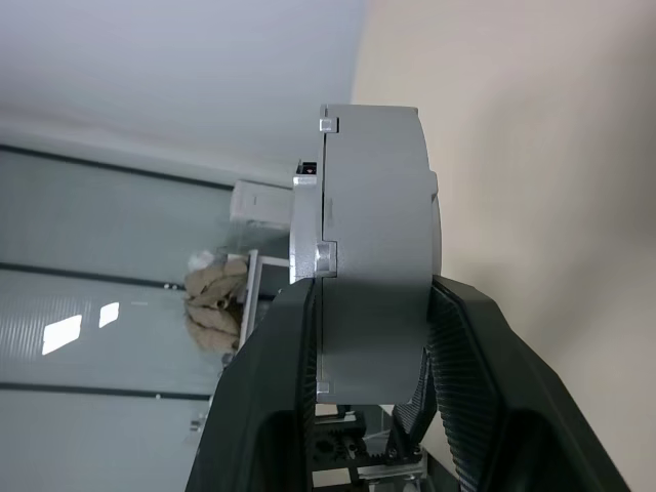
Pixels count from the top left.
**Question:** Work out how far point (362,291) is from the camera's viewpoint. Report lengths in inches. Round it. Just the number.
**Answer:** 4

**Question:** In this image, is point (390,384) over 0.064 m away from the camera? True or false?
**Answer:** true

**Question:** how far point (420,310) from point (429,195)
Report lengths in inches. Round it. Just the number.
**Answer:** 1

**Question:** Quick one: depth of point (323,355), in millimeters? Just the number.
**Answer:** 96

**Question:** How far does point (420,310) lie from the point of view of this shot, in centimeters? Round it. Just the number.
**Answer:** 9

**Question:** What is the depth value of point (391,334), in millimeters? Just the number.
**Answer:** 93

